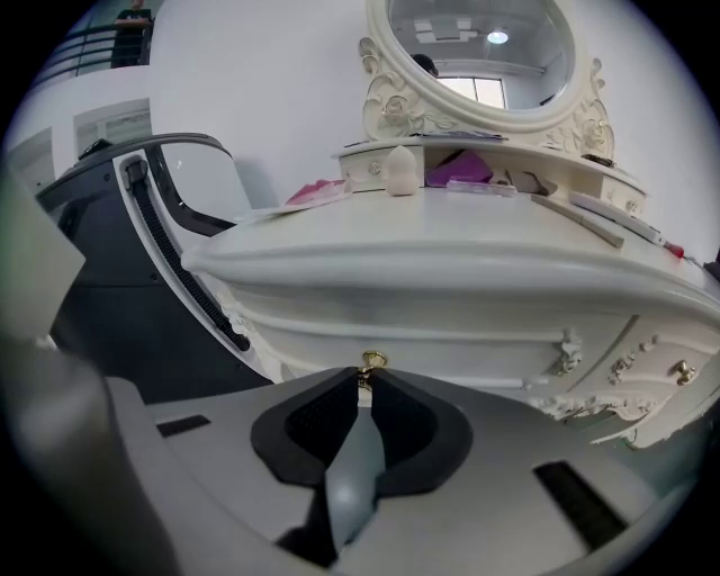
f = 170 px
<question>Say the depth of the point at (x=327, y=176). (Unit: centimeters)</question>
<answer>Around 43.8 centimeters.</answer>
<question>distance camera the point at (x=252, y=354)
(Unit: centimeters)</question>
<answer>That's 42.3 centimeters.</answer>
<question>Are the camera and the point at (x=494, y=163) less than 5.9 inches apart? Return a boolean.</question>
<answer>False</answer>
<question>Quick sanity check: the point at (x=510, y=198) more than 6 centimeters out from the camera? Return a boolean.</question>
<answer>True</answer>
